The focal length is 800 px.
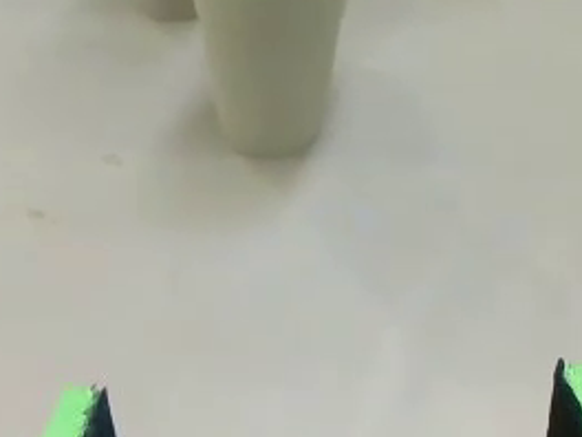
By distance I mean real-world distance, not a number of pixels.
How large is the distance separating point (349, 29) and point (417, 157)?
0.370 feet

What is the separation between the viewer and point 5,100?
0.512 metres

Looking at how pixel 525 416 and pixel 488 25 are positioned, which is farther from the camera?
pixel 488 25

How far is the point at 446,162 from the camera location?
50.0 centimetres

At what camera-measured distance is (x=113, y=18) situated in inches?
21.63

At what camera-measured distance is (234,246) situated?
0.467 metres

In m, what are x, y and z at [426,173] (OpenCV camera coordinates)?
(0.085, -0.028, 0.496)

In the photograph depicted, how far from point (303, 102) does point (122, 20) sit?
0.583 feet

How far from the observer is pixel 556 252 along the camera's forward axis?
47.2 centimetres

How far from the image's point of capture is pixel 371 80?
52.9cm

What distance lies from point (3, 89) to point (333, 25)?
24.8cm

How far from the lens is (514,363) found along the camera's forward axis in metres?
0.438

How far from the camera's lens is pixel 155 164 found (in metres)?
0.491

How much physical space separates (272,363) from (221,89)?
6.13 inches

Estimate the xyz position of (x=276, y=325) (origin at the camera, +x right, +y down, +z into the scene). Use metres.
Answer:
(-0.008, 0.060, 0.445)

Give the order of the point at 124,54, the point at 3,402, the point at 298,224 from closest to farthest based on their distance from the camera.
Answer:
1. the point at 3,402
2. the point at 298,224
3. the point at 124,54

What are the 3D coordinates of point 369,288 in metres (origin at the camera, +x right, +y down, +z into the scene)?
(0.045, 0.040, 0.457)

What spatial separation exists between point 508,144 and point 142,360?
0.877 ft

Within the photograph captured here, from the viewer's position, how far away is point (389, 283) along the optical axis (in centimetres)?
46.0

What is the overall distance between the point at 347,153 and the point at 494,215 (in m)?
0.100

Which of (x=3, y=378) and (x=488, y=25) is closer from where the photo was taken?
(x=3, y=378)

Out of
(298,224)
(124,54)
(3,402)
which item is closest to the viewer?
(3,402)
